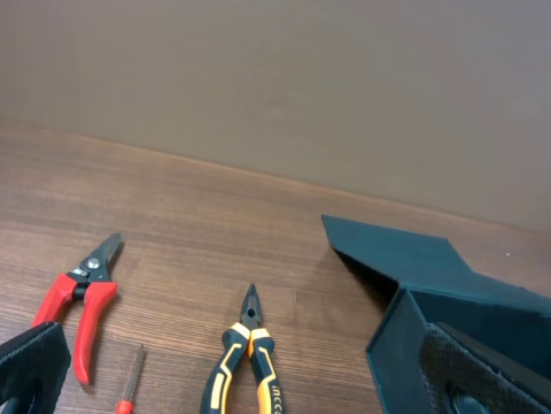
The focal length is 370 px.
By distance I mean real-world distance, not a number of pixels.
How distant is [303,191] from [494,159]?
32.0 centimetres

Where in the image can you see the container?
[418,344]

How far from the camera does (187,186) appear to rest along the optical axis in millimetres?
525

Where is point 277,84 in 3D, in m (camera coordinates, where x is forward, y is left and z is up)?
(0.562, -0.001, 0.184)

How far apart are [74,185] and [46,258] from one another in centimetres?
14.6

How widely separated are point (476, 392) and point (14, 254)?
0.376 m

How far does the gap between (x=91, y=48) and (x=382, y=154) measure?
0.478 m

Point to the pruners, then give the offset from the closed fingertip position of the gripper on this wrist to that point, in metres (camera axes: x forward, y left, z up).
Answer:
(96, 297), offset (0.197, 0.137, -0.039)

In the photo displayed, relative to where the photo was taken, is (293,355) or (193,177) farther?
(193,177)

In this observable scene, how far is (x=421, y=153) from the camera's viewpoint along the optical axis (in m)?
0.628

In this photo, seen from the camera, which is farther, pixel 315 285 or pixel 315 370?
pixel 315 285

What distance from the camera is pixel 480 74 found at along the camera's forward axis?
0.568m

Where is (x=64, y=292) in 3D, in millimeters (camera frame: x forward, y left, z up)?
(287, 170, -69)

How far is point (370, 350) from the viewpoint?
33.3 centimetres

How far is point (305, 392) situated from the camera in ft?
0.941

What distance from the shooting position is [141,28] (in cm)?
51.3

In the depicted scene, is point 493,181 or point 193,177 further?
point 493,181

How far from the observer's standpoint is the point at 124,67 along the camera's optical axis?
0.539 meters

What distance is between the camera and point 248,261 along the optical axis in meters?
0.410
